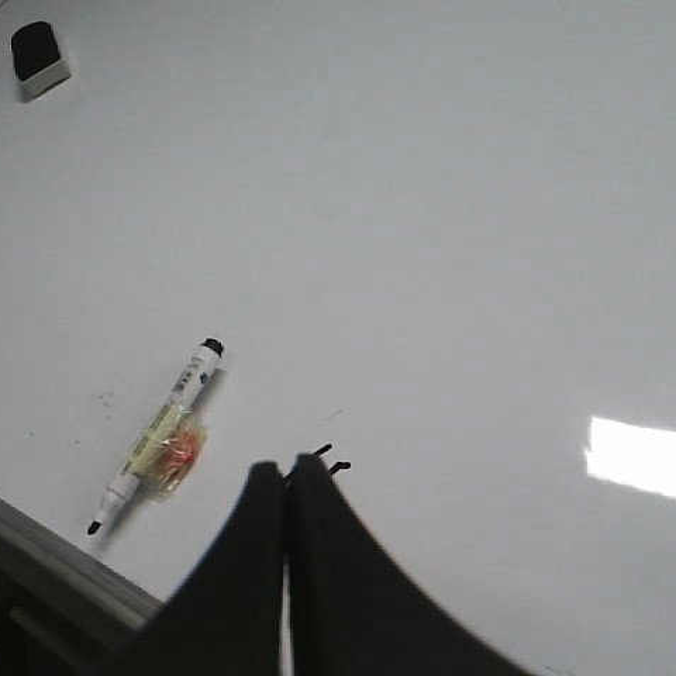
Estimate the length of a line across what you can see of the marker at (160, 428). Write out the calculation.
Physical span ≈ 13.2 cm
Opposite edges: (91, 534), (218, 341)
Apparent span = sqrt((218 - 91)^2 + (534 - 341)^2) = 231 px
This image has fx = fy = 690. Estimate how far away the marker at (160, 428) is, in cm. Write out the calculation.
Distance = focal length * physical span / apparent span = 690 * 13.2 / 231 = 39.4 cm
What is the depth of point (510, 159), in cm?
45.1
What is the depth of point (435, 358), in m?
0.386
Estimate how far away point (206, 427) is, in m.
0.419
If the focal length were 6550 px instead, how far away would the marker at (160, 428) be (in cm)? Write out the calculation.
Distance = focal length * physical span / apparent span = 6550 * 13.2 / 231 = 374.3 cm
